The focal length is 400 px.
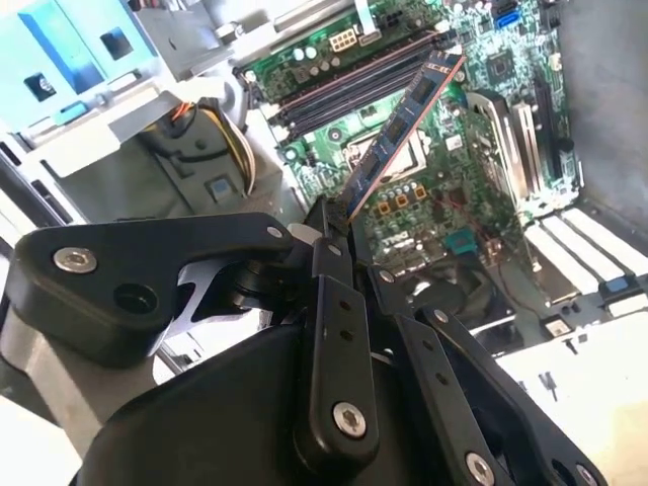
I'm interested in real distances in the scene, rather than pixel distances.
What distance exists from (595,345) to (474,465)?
0.281 metres

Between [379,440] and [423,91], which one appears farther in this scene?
[423,91]

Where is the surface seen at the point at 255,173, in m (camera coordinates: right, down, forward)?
(-0.063, -0.065, 0.378)

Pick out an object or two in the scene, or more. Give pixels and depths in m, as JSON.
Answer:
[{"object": "green motherboard", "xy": [446, 193], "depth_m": 0.385}, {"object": "ram", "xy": [405, 120], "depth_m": 0.145}]

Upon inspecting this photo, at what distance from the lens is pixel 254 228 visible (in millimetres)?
107

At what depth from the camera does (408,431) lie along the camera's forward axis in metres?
0.073

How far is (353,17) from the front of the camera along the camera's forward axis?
0.307m

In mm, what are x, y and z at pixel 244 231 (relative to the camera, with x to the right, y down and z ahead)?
(-20, -3, 104)

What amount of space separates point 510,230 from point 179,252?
1.096ft

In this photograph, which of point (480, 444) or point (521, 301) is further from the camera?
point (521, 301)

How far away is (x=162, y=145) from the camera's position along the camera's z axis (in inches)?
14.22

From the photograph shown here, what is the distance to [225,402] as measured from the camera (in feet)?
0.208

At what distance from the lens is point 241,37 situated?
1.041 feet

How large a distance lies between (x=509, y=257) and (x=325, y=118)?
21.2 centimetres

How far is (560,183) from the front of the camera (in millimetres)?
383

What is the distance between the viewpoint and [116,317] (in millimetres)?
64

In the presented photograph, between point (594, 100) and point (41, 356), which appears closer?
point (41, 356)

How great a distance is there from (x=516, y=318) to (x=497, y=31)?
22.7 cm
